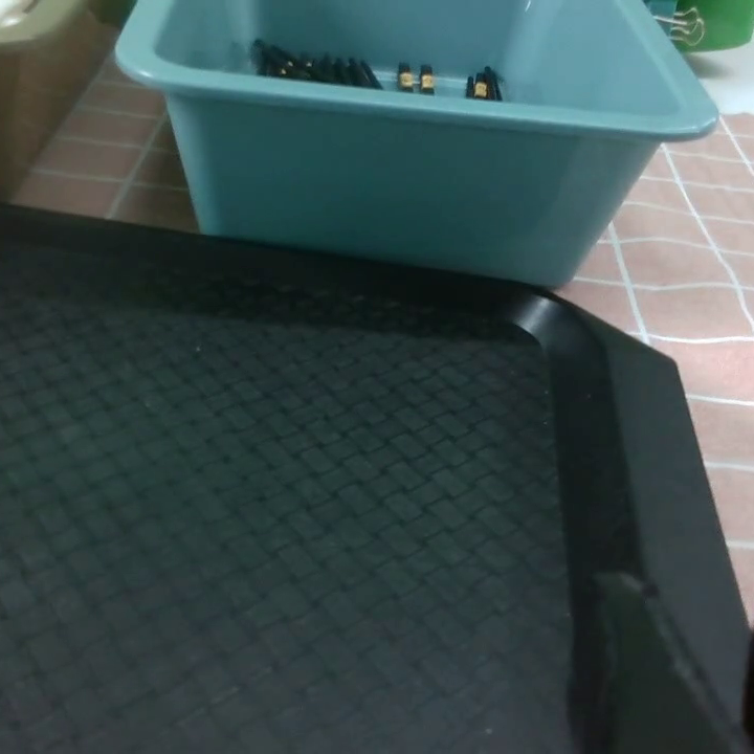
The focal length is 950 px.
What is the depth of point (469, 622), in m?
0.271
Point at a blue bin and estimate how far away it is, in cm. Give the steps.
Location: (403, 177)
Endpoints: (177, 144), (660, 144)
Size in pixels = 660 − 177 = 483 px
Physical size ≈ 18.5 cm
Depth = focal length × physical size / size in pixels = 950 × 18.5 / 483 = 36.4 cm
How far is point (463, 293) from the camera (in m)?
0.396
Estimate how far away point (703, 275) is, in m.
0.459
